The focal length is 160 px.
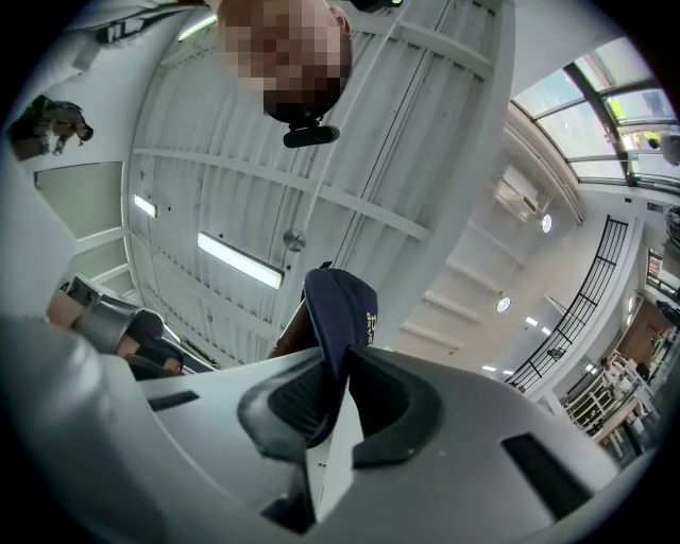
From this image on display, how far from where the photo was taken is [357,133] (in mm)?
1198

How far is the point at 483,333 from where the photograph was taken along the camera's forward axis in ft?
15.127

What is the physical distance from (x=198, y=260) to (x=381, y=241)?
2.721m

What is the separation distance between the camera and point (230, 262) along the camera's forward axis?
1492mm

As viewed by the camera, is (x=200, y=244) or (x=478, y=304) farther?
(x=478, y=304)

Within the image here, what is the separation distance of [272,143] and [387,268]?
175.7 centimetres

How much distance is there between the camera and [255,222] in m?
1.655

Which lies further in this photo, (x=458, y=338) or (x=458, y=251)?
(x=458, y=338)

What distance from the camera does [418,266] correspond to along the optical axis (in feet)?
4.247

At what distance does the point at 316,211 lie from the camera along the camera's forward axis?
5.010ft

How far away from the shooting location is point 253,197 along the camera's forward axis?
155.4cm

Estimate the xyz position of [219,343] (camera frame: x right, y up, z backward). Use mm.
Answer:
(-2538, -1581, -2695)

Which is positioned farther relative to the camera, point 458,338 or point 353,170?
point 458,338

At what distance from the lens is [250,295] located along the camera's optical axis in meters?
2.054

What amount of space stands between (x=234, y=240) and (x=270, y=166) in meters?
1.014

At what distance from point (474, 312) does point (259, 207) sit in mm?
7232

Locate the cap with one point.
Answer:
(340, 308)

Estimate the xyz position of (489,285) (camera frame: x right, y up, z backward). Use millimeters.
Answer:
(5251, -603, -4452)
